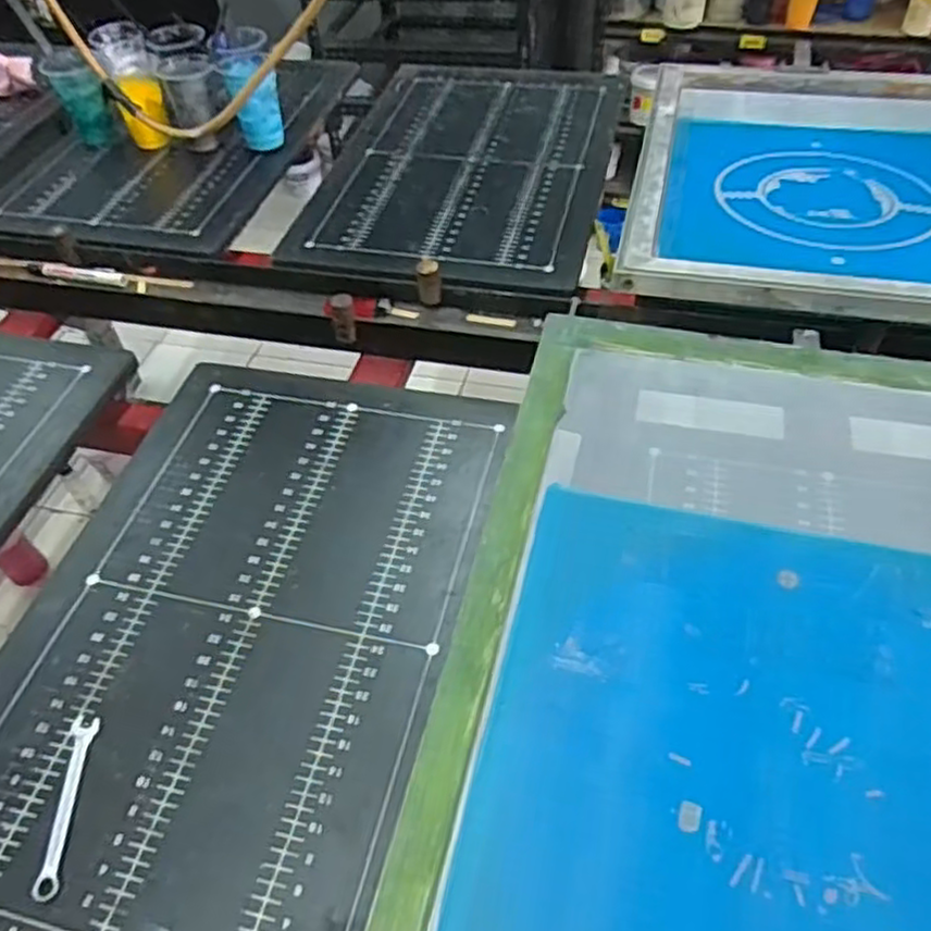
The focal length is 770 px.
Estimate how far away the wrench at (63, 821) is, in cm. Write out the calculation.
Edge pixels: (87, 721), (41, 903)
Real size across the line of sight ~ 13.8 cm
Size in the image = sqrt((87 - 41)**2 + (903 - 721)**2) = 188 px
Distance = focal length * real size / size in the image = 770 * 13.8 / 188 = 56.5 cm
